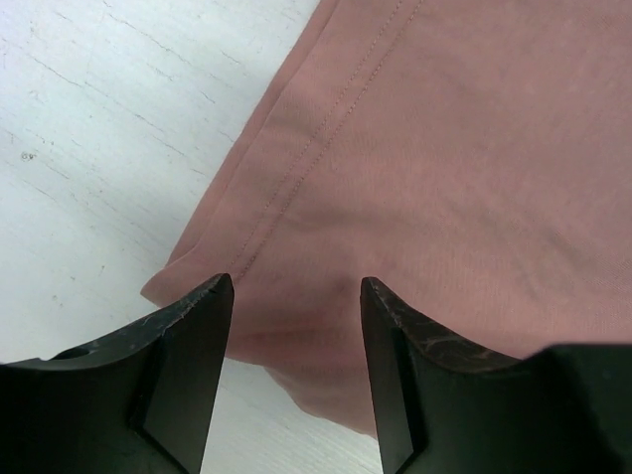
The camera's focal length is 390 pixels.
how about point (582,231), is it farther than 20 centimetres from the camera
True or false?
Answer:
False
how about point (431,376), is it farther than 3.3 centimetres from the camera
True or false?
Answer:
True
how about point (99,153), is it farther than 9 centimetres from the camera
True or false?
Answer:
True
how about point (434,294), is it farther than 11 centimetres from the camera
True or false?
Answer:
True
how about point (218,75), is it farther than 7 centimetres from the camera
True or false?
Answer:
True
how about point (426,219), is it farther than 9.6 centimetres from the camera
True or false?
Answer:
True
